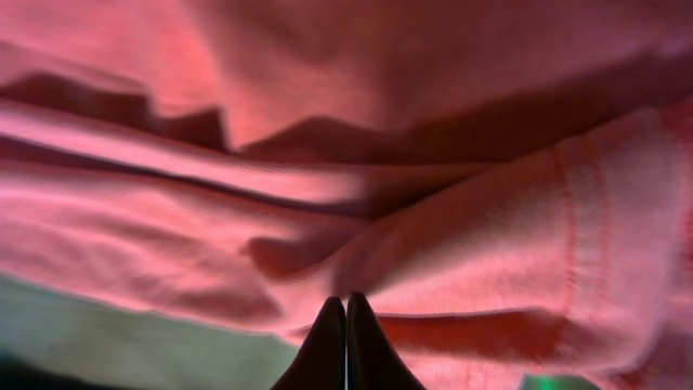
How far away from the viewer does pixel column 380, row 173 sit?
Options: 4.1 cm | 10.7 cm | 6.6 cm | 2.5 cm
10.7 cm
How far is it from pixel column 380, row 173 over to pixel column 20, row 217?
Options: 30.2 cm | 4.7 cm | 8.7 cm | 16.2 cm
16.2 cm
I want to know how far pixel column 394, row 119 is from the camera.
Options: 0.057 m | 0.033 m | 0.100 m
0.100 m
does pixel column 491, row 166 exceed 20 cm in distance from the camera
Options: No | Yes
No
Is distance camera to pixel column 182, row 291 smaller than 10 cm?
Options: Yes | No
No
